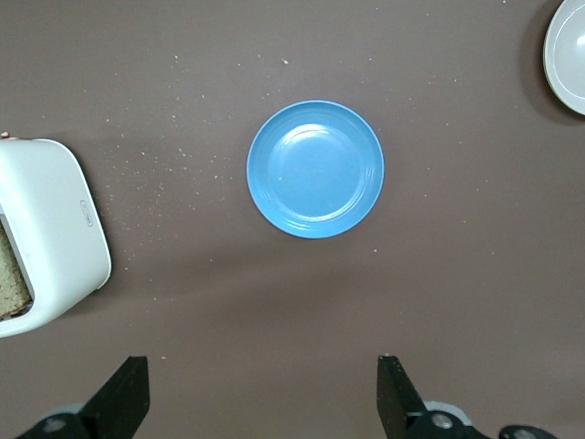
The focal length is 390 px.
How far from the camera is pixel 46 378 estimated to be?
0.620 meters

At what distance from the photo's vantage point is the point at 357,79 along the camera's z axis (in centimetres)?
56.2

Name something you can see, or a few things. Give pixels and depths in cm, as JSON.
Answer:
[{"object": "round blue plate", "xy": [316, 168], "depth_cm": 57.4}]

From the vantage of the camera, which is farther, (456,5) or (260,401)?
(260,401)

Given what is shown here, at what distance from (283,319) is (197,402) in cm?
20.5

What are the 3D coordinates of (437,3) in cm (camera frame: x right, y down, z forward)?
(20.6, -30.8, 54.9)

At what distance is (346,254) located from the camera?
60.8 centimetres

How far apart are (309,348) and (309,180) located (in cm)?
27.3

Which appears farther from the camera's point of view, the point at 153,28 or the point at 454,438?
the point at 153,28

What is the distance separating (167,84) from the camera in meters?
0.549

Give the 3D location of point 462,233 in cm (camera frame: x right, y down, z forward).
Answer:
(26.7, 2.1, 61.1)

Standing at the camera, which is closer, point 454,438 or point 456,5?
point 454,438

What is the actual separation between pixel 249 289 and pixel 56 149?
0.336 metres

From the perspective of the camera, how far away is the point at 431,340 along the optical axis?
64.2cm

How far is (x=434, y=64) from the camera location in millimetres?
563

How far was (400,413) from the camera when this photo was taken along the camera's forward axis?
117 mm

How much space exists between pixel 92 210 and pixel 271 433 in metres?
0.466

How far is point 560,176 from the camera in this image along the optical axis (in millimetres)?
604
